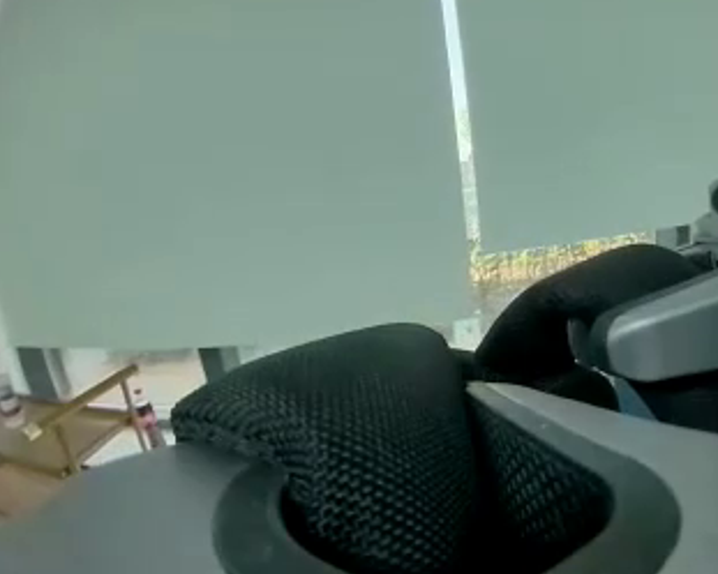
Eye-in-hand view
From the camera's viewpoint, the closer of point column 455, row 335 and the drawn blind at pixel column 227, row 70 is the drawn blind at pixel column 227, row 70.
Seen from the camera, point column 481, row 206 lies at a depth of 1.00m.
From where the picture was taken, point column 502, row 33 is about 0.86m away.
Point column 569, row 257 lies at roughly 1.14m from the camera.
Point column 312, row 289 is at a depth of 1.08m.
